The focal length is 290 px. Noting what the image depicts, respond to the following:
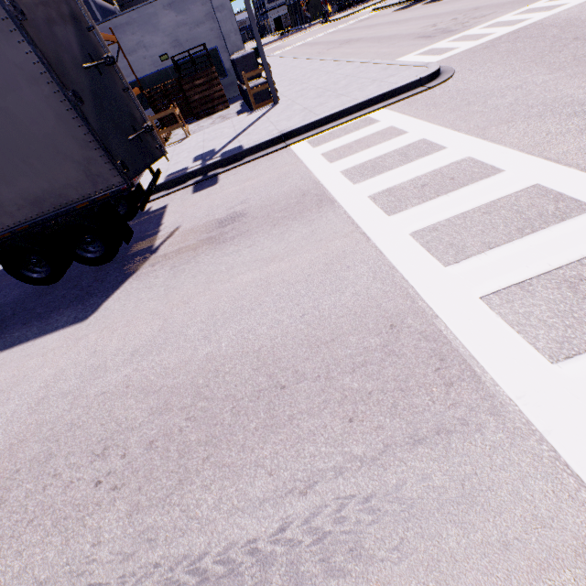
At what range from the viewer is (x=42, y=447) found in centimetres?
329

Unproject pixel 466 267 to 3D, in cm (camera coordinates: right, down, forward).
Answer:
(197, -29, 332)

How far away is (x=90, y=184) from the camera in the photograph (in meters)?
5.30

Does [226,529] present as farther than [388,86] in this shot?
No

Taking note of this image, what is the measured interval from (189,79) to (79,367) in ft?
55.0

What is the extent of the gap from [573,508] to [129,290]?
5895 millimetres

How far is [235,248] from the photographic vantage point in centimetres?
516

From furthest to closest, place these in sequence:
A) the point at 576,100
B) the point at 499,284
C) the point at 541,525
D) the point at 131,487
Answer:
1. the point at 576,100
2. the point at 499,284
3. the point at 131,487
4. the point at 541,525

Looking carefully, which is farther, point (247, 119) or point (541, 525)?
point (247, 119)

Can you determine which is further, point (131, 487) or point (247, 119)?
point (247, 119)

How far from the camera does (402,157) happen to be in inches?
227

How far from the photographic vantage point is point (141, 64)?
16.3 meters

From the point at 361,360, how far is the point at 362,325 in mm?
435

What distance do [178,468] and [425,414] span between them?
7.28 feet

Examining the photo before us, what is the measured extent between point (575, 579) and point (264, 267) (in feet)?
13.1

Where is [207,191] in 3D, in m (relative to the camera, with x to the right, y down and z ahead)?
(-2.25, -2.66, 7.69)

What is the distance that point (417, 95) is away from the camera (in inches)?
324

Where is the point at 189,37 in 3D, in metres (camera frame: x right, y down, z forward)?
(-5.70, -13.98, 16.06)

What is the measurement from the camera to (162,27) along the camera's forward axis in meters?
15.6

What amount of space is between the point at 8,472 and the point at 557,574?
4.81m

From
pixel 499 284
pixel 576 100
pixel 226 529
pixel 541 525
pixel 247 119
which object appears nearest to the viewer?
pixel 541 525

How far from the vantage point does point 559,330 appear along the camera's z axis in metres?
2.53

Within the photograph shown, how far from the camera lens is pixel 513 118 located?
219 inches
